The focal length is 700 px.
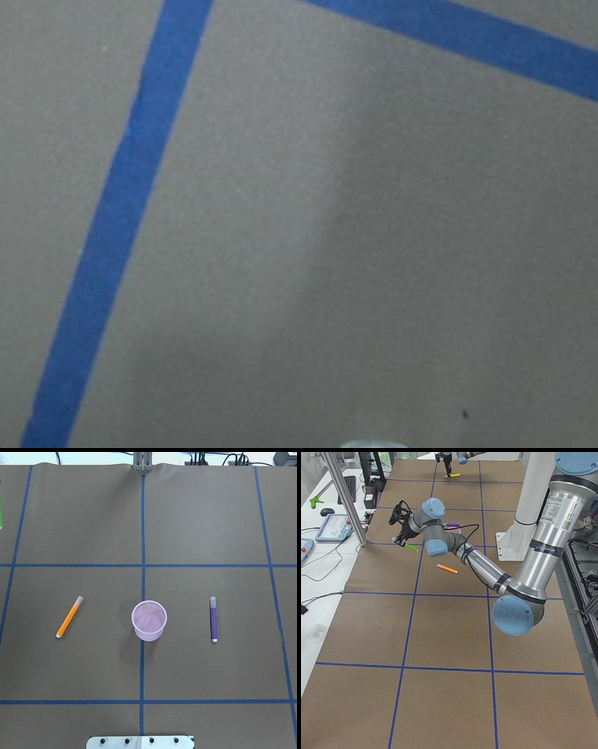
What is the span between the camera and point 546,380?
0.510 ft

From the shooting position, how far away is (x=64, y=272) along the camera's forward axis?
157 millimetres

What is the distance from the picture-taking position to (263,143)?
0.505 ft

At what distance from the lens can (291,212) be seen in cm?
15.5

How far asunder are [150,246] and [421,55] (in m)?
0.073

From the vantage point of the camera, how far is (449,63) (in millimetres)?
151

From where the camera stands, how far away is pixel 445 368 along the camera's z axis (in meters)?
0.156

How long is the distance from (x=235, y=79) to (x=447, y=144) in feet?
0.159

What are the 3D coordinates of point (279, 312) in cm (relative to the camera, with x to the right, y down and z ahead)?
(-0.4, 2.0, 15.6)

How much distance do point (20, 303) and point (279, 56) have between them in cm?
8.0

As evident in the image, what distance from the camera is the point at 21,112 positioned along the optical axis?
0.509ft

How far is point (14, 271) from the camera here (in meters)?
0.158

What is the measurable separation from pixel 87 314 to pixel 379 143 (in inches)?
2.97

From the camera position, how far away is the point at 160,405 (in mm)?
159

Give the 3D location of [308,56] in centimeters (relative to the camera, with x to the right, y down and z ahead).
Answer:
(0.2, -3.6, 15.2)

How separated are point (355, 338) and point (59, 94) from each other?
84 millimetres

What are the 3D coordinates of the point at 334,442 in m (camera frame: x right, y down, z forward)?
(0.008, 0.050, 0.158)

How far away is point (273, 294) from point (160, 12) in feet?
0.217
